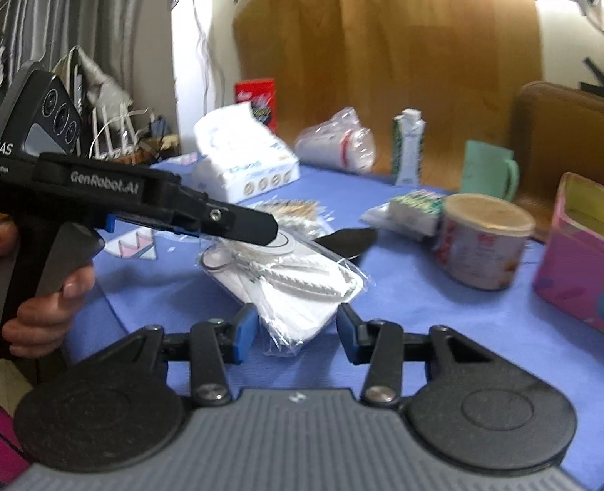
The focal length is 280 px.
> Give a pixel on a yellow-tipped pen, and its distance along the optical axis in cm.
I can't find the yellow-tipped pen in this picture.
